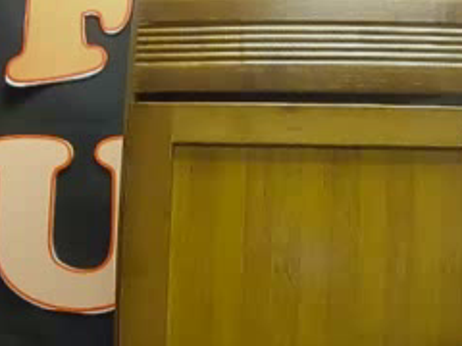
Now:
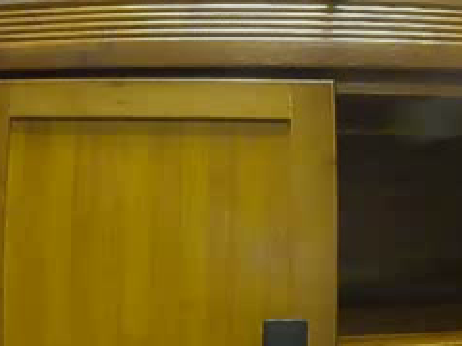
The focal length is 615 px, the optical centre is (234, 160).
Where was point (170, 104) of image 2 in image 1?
[347, 130]
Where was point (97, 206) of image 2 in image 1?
[270, 236]
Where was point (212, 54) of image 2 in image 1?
[386, 78]
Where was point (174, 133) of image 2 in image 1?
[351, 160]
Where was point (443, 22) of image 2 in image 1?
out of view
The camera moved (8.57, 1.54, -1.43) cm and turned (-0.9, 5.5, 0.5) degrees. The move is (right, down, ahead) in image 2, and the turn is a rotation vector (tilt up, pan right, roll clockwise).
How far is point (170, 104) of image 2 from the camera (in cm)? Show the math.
Match in image 1: (347, 130)
Lens distortion: too large to triangulate
Depth: about 45.2 cm
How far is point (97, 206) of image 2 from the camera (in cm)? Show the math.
Match in image 1: (270, 236)
Lens distortion: too large to triangulate
Depth: about 44.2 cm
